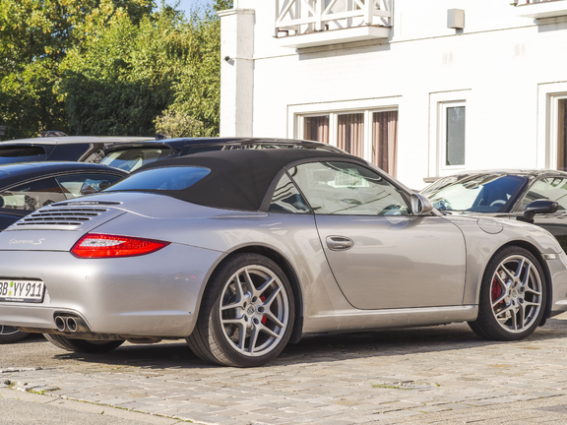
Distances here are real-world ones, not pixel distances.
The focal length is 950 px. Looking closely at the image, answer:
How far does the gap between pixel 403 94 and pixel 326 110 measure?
2.04 metres

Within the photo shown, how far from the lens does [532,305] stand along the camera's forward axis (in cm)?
778

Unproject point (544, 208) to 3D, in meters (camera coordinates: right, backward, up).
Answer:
(2.59, -9.42, 0.04)

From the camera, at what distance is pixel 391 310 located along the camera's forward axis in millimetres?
6833

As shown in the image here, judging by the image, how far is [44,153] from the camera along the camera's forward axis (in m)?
11.0

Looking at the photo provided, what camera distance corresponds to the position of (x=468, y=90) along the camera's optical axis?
1741 centimetres

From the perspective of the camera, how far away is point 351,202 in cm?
693

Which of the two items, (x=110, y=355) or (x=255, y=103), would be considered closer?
(x=110, y=355)

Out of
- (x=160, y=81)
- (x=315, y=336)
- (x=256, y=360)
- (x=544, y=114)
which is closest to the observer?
(x=256, y=360)

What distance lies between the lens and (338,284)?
652 cm

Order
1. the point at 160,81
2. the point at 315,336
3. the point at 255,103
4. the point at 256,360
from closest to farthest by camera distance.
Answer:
the point at 256,360, the point at 315,336, the point at 255,103, the point at 160,81

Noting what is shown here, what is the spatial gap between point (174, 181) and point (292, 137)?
557 inches

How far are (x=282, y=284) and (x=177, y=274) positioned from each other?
30.9 inches

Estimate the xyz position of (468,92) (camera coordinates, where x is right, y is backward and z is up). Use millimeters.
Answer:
(3381, -17428, 2191)

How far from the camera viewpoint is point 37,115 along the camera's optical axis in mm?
60123

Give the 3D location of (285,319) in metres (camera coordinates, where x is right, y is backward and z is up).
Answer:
(0.02, -6.27, -0.70)

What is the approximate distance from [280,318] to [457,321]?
174cm

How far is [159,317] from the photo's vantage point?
5.76 m

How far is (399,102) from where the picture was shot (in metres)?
18.6

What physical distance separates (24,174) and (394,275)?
3422 millimetres

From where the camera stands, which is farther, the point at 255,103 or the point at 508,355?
the point at 255,103

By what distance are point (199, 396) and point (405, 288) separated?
2291 millimetres

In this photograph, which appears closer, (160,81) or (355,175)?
(355,175)
